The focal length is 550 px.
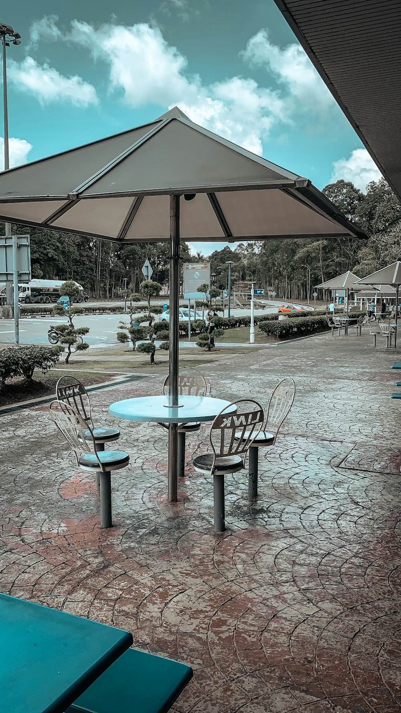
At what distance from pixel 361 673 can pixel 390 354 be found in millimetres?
14232

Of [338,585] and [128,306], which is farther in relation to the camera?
[128,306]

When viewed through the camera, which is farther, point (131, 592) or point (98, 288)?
point (98, 288)

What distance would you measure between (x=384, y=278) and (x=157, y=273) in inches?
2595

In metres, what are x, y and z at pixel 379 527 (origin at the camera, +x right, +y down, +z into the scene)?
(1.27, 1.21, 3.87)

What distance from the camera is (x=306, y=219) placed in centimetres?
431

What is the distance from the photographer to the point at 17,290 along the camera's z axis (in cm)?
967

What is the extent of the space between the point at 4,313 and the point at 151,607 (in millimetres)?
36937

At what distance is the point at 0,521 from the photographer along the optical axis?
12.9 ft

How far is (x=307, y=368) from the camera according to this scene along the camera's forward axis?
40.8 feet

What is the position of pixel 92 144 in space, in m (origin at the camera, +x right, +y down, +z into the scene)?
(-0.72, -1.42, 3.65)

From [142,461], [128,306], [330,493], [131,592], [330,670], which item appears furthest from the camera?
[128,306]

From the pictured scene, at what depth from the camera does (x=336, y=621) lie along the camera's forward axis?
2754mm

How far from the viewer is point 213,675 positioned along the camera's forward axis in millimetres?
2363

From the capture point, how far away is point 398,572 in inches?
127

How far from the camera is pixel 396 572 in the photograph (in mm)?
3225

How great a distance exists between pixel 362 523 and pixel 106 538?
1815mm

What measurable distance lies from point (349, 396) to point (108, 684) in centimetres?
767

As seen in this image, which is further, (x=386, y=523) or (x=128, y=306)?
(x=128, y=306)

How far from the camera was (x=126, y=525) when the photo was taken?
390 cm

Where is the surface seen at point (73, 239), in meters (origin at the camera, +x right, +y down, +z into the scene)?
(-15.67, -14.39, 67.12)

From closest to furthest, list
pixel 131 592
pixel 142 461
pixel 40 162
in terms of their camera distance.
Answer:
pixel 131 592 → pixel 40 162 → pixel 142 461

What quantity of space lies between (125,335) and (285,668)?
13073 millimetres
